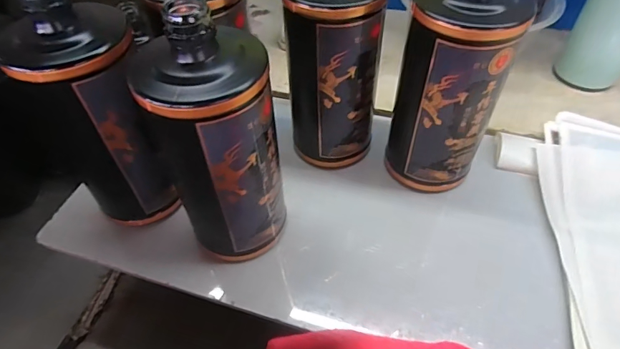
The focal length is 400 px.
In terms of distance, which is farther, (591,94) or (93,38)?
(591,94)

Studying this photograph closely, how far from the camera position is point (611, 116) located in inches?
16.52

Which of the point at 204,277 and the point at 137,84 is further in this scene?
the point at 204,277

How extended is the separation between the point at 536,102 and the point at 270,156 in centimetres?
32.4

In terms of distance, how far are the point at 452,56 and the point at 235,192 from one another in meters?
0.172

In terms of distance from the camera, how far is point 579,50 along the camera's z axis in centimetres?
43.5

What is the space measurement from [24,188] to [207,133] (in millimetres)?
426

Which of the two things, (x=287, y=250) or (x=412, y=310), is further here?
(x=287, y=250)

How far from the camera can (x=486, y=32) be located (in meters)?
0.267

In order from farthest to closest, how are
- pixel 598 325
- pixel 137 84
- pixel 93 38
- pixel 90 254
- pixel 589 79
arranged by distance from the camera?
pixel 589 79 → pixel 90 254 → pixel 598 325 → pixel 93 38 → pixel 137 84

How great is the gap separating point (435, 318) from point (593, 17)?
1.145 feet

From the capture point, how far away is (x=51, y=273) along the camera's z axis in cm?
46.7

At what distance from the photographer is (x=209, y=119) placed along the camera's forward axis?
0.221 m

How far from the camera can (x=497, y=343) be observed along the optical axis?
28.9 centimetres

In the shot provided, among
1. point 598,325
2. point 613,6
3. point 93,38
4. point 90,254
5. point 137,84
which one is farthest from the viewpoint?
point 613,6

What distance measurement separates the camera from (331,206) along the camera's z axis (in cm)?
37.3

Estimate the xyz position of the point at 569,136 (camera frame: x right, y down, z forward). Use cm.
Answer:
(24.5, -3.6, 38.4)

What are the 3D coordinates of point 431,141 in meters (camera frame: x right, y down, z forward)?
(0.098, -0.027, 0.327)

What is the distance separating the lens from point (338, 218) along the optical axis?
365mm

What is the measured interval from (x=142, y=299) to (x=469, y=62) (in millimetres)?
392

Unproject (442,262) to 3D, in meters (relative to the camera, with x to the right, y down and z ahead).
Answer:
(0.110, 0.074, 0.337)

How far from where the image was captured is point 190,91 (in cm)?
21.4

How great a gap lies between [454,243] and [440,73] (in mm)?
150
